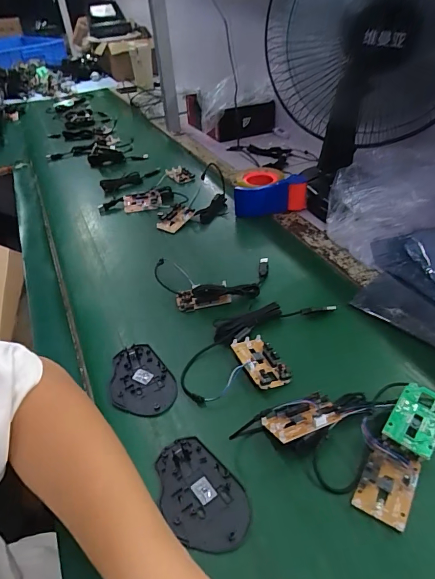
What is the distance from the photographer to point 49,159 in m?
1.186

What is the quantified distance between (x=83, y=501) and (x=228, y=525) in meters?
0.142

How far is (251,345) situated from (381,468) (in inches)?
7.97

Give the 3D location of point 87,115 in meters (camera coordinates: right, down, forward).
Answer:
(-0.508, -0.682, 1.527)

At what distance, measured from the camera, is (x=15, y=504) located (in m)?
0.496

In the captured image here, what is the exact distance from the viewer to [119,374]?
19.09 inches

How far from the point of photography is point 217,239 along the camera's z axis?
75.2 centimetres

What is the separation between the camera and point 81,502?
10.63 inches

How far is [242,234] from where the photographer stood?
0.763 metres

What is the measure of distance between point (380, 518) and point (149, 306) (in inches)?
15.28

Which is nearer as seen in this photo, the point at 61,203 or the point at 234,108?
the point at 61,203

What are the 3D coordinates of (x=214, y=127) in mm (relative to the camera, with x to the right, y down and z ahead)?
(-9, -481, 1159)

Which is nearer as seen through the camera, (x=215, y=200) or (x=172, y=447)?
(x=172, y=447)

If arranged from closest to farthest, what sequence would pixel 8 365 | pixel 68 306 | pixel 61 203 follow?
pixel 8 365 → pixel 68 306 → pixel 61 203

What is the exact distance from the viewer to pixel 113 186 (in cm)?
97.5

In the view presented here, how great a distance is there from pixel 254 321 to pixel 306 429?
184 millimetres

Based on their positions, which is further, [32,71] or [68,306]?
[32,71]

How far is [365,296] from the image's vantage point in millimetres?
574

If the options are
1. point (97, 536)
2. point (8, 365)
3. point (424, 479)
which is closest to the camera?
point (97, 536)

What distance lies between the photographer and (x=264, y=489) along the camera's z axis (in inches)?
14.58

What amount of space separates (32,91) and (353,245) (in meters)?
2.076

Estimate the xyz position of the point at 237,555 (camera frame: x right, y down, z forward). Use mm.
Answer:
(17, 224, 328)

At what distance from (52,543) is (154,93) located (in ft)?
5.597
